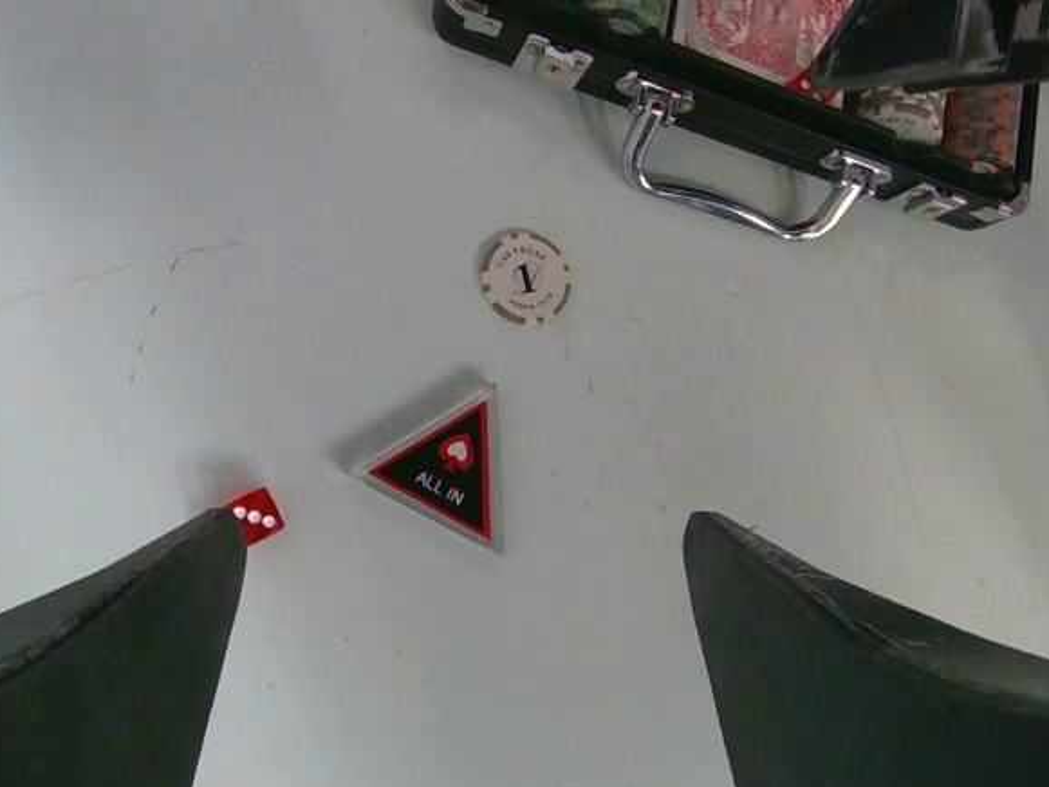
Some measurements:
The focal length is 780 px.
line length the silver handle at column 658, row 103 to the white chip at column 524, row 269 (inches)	3.5
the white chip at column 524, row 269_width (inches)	1.6
